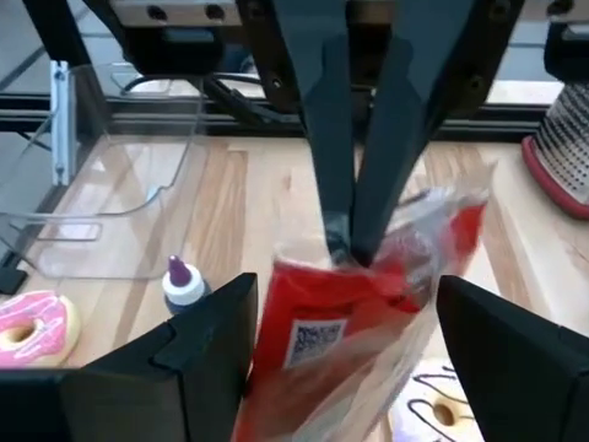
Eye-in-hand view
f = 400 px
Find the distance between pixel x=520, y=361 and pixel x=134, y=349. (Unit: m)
0.067 metres.
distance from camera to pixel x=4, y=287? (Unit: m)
0.399 metres.
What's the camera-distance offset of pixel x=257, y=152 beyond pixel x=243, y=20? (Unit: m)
0.433 metres.
